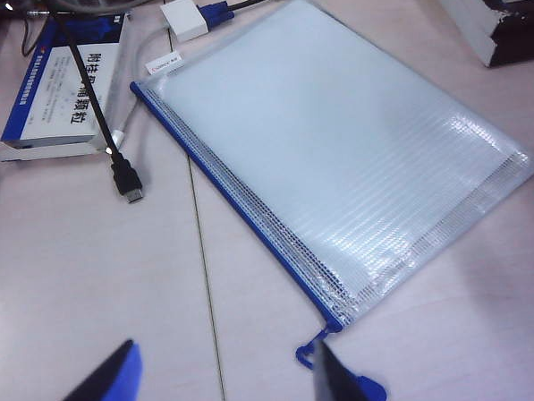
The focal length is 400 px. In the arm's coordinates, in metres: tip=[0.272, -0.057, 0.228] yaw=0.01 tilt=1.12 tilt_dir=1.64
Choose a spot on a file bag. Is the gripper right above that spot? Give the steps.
File bag: at (327, 146)
Going straight down, the gripper lands: below the picture
Gap right in the picture ≈ 0.045 m
Gap up in the picture ≈ 0.233 m
Picture right, in the arm's axes = (cos(yaw), sin(yaw)) = (cos(0.01), sin(0.01)) = (1.000, 0.010)
Picture up, in the arm's axes = (-sin(yaw), cos(yaw)) = (-0.010, 1.000)
Move = gap right · picture right + gap up · picture up = 0.045 · (1.000, 0.010) + 0.233 · (-0.010, 1.000) = (0.043, 0.233) m
Target = tip + move = (0.272, -0.057) + (0.043, 0.233) = (0.315, 0.176) m
Length of the move = √(0.043² + 0.233²) = 0.237 m
Lined up (within 0.02 m)? 0.237 ≥ 0.02, so no
